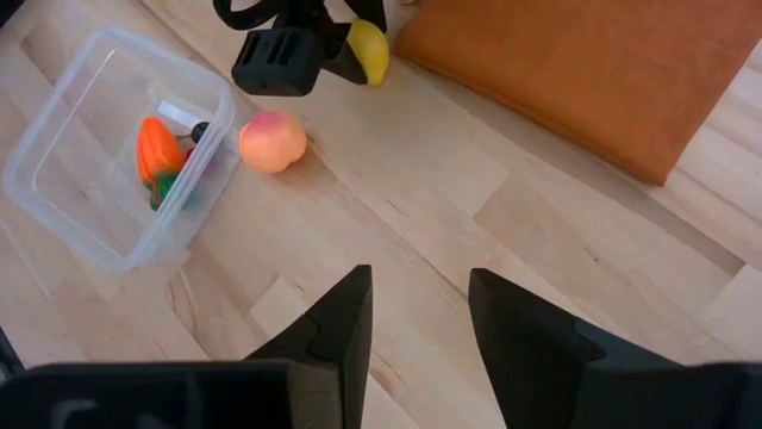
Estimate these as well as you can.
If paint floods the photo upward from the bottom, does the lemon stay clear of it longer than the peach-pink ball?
yes
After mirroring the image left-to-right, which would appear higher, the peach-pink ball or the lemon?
the lemon
